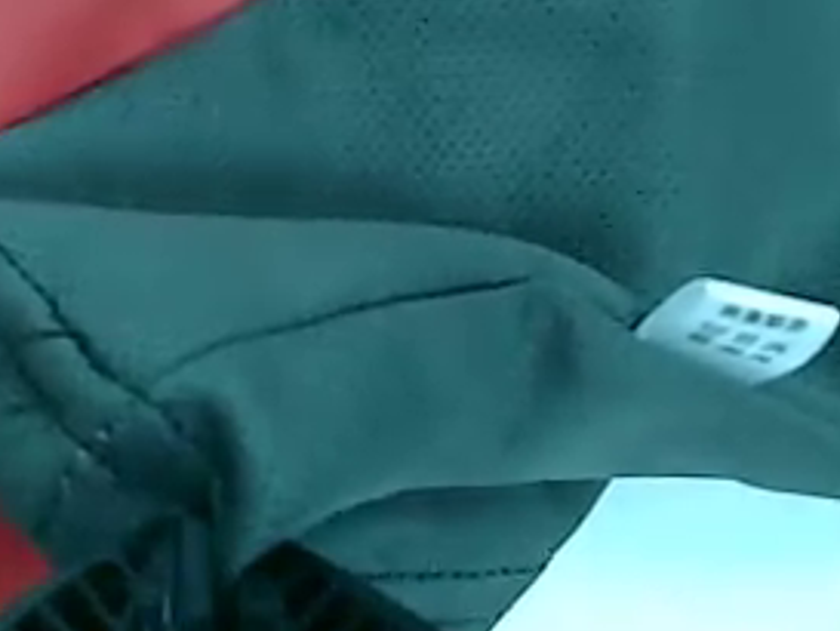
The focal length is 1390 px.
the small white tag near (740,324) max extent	2 centimeters
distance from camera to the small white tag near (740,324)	16 centimeters
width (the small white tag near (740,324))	1 centimeter
